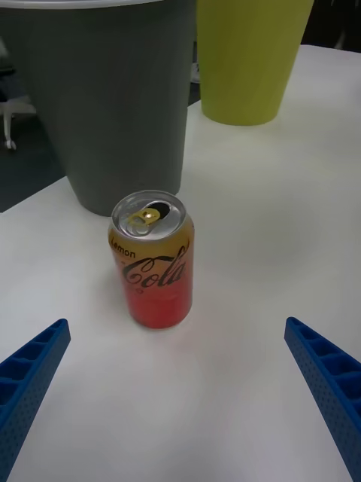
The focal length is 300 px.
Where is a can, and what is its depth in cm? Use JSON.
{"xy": [152, 245], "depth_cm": 20.2}
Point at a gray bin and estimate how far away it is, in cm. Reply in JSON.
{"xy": [114, 101], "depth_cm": 27.4}
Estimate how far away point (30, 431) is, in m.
0.231
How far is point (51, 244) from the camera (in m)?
0.367
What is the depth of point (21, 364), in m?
0.116
